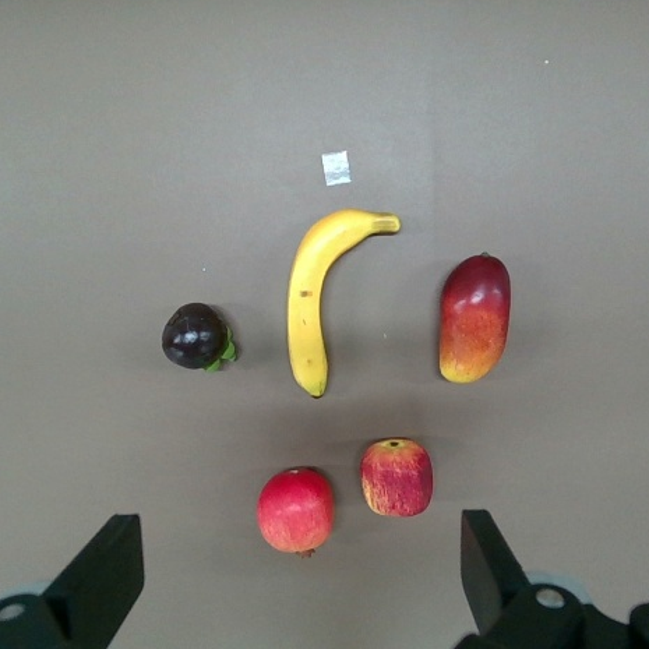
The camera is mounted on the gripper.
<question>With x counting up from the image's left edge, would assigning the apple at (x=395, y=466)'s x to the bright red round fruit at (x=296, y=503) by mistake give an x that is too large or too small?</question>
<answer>Too large.</answer>
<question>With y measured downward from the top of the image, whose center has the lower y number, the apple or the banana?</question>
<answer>The banana.</answer>
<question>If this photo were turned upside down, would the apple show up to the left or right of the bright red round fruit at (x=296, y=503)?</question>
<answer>Left.</answer>
